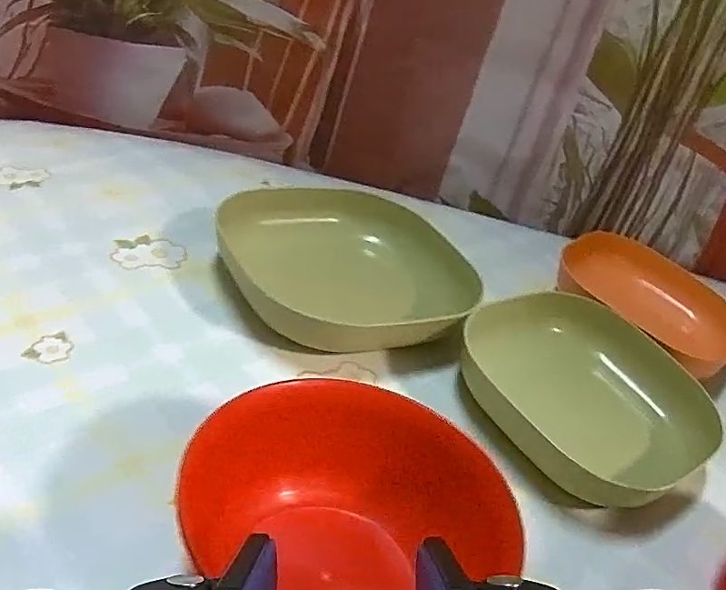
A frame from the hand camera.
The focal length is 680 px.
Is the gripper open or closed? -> Open, fingers apart
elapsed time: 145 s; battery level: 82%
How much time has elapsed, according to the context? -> The elapsed time is 145 s.
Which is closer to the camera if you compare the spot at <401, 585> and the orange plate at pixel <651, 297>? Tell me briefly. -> The spot at <401, 585> is the nearer one.
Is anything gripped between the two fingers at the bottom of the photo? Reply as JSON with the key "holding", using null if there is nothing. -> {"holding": null}
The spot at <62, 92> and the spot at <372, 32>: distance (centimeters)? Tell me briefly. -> About 29.1 cm apart.
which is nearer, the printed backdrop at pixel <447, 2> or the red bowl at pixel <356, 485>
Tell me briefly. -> The red bowl, I think.
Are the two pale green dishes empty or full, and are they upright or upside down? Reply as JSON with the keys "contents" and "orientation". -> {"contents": "empty", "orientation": "upright"}
